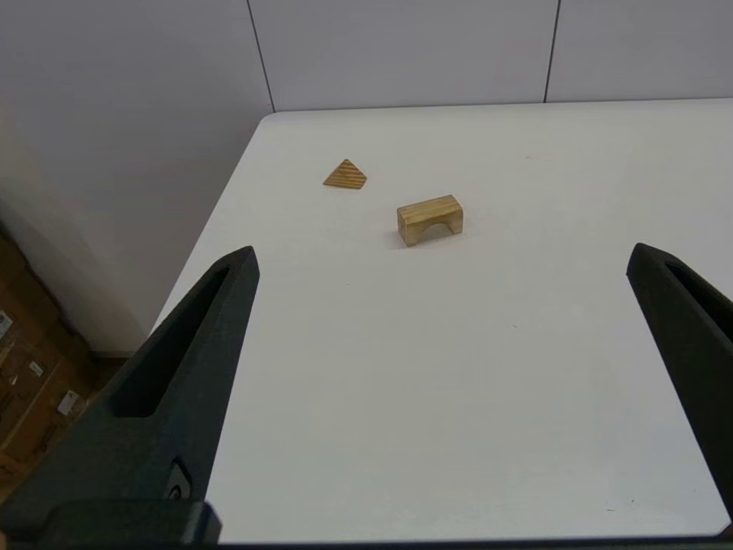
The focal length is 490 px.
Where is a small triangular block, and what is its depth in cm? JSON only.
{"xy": [344, 175], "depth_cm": 58.7}
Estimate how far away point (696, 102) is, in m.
0.701
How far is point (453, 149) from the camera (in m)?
0.627
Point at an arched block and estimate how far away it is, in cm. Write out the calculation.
Location: (431, 221)
Edges: (398, 228), (463, 212)
Apparent span = √((463 - 398)² + (228 - 212)²) = 67 px
True span ≈ 6.5 cm
Depth = focal length × true span / apparent span = 490 × 6.5 / 67 = 47.5 cm
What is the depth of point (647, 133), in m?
0.640
